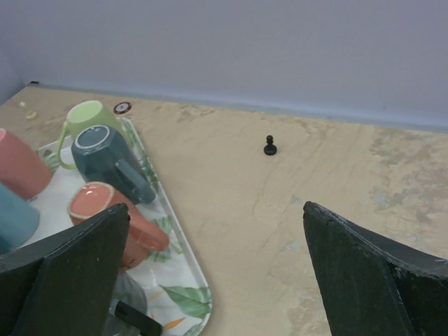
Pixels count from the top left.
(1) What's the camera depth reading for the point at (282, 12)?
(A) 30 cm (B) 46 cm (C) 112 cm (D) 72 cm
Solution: (B) 46 cm
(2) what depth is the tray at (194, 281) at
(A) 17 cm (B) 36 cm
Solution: (B) 36 cm
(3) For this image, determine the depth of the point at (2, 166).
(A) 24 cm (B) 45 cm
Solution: (B) 45 cm
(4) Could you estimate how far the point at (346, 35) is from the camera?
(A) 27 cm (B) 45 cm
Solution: (B) 45 cm
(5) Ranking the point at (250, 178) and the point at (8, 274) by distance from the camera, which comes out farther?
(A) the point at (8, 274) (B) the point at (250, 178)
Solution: (B) the point at (250, 178)
